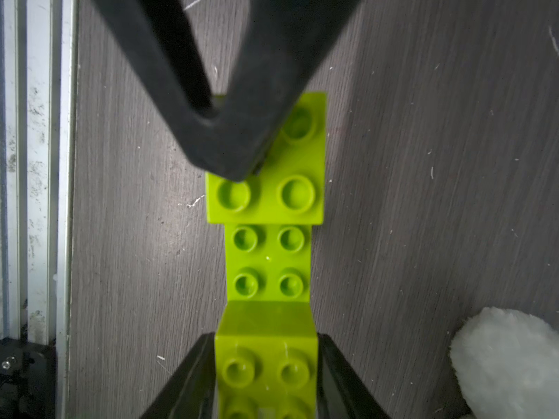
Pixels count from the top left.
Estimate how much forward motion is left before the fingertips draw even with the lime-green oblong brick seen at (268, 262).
7 millimeters.
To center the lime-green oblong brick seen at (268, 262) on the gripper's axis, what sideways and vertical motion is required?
1 millimeter left, 34 millimeters up.
